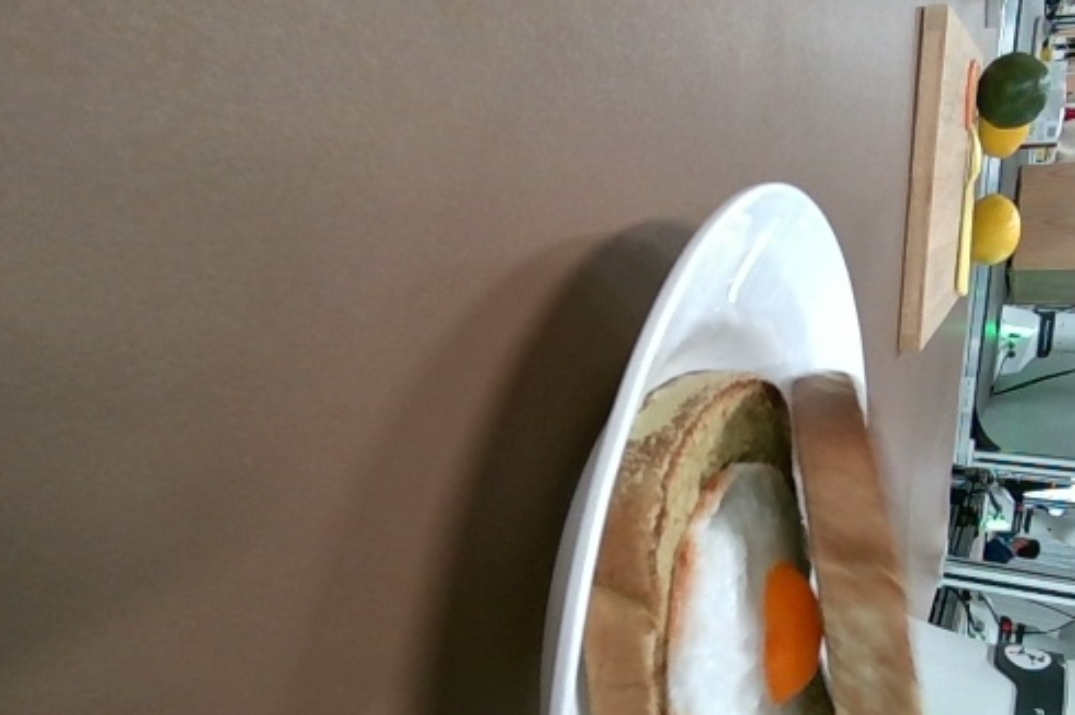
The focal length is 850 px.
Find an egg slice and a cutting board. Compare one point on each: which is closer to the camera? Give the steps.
Egg slice: at (747, 619), depth ≈ 19.7 cm
Cutting board: at (946, 47), depth ≈ 59.0 cm
Depths: 19.7 < 59.0
Closer to the camera: egg slice
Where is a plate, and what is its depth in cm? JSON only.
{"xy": [755, 299], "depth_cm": 22.2}
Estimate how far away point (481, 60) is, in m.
0.141
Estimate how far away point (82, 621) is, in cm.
9.0
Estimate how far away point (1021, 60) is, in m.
0.777
